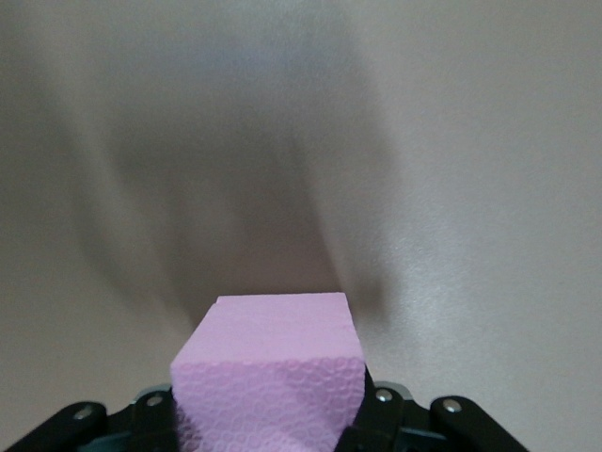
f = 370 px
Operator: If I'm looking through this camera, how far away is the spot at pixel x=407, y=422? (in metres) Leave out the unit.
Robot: 0.106
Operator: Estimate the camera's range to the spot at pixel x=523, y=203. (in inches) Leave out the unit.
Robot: 6.3
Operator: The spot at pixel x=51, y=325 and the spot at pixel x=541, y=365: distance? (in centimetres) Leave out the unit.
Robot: 23.8
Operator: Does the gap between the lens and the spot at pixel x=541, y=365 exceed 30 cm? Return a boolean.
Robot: false
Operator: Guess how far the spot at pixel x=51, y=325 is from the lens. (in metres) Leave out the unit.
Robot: 0.181
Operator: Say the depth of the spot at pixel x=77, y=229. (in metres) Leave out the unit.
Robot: 0.175
